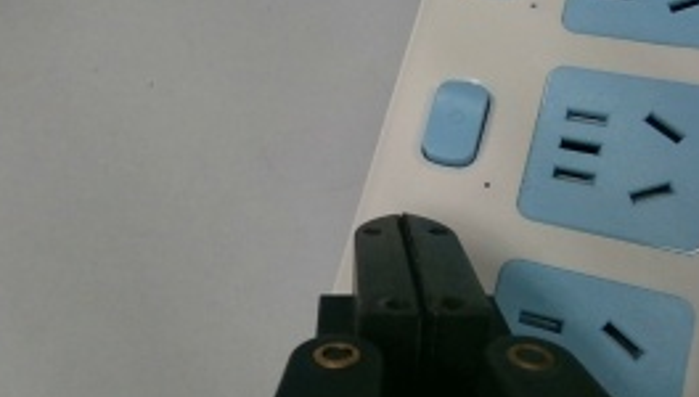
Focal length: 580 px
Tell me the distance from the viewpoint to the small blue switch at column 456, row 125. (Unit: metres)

It's roughly 0.120 metres from the lens.

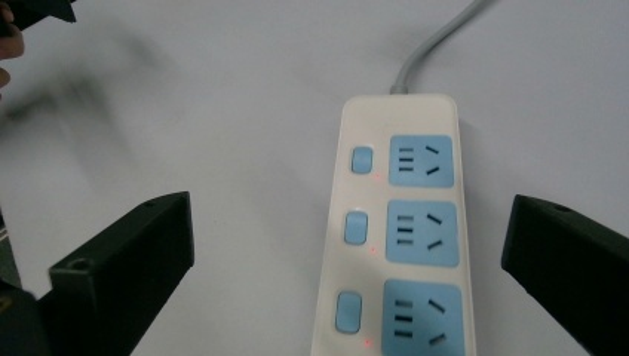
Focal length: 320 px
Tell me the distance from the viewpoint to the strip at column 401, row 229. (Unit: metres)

It's roughly 0.164 metres from the lens.

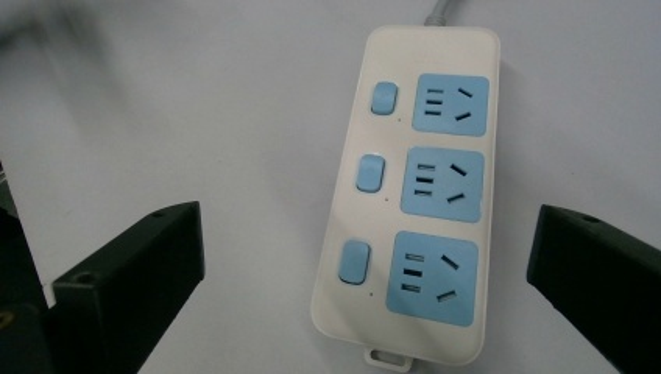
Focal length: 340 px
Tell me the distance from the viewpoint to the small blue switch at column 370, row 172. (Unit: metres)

It's roughly 0.160 metres from the lens.

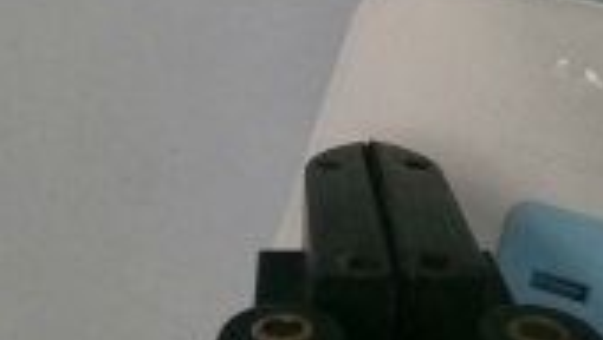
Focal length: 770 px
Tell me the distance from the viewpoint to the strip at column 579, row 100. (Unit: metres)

It's roughly 0.114 metres from the lens.

